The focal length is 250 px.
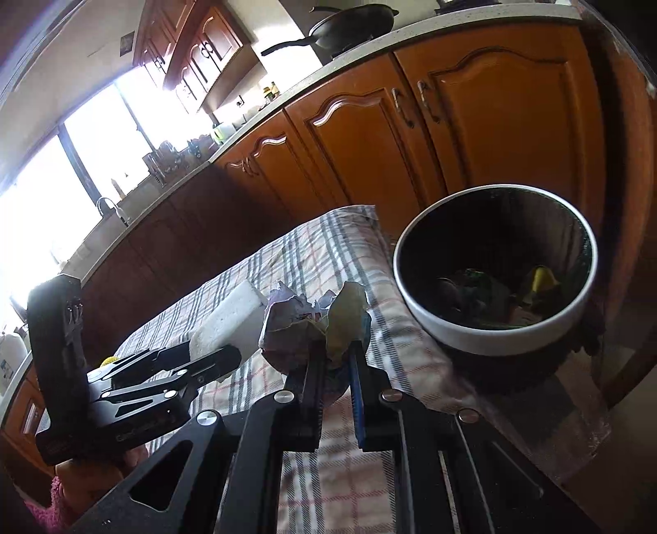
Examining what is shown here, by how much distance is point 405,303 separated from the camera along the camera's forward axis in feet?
0.736

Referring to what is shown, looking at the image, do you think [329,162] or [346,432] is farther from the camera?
[329,162]

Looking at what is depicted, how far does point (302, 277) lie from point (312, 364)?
250mm

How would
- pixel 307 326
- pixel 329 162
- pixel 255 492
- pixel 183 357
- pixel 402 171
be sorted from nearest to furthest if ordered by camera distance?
pixel 255 492
pixel 307 326
pixel 183 357
pixel 402 171
pixel 329 162

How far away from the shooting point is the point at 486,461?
1.75 inches

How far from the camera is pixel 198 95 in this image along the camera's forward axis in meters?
1.276

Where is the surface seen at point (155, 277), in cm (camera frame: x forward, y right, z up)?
(126.8, -109.6, 2.9)

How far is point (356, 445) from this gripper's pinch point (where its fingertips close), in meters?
0.077

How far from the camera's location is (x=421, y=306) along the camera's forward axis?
0.597ft

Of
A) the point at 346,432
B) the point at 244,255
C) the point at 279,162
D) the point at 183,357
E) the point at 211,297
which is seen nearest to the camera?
the point at 346,432

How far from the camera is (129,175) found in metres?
1.374

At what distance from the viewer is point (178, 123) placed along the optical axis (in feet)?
5.271

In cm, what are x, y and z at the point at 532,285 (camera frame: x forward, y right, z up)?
(20.1, 20.4, -0.4)

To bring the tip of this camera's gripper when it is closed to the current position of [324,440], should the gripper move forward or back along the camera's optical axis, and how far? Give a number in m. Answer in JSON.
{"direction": "forward", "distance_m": 0.027}

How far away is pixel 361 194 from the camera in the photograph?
844mm

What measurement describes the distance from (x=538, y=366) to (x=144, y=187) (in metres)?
2.168

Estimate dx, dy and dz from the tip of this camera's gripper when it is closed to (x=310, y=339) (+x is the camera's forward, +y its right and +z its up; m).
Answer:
(-0.025, -0.011, 0.012)

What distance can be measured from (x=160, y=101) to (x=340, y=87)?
82.12 inches

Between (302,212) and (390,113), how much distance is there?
705mm

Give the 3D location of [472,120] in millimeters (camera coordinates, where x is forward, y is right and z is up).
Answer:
(421, 313, 363)

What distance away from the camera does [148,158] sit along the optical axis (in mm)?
1326

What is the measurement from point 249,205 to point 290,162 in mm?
621

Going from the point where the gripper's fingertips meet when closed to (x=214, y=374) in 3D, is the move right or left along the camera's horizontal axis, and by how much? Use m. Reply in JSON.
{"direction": "left", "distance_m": 0.079}

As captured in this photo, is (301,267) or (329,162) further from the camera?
(329,162)

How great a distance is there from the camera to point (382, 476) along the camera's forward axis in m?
0.120

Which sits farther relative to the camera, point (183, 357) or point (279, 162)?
point (279, 162)

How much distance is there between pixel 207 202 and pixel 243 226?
11.62 inches
